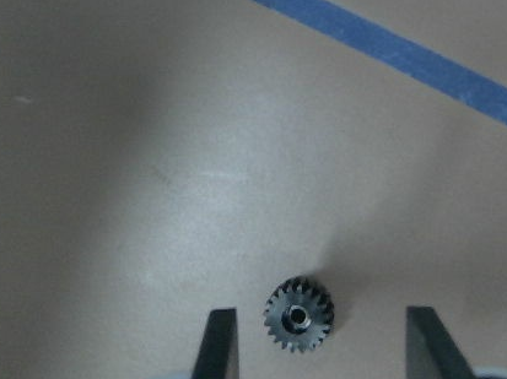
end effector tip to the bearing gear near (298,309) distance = 2.6 centimetres
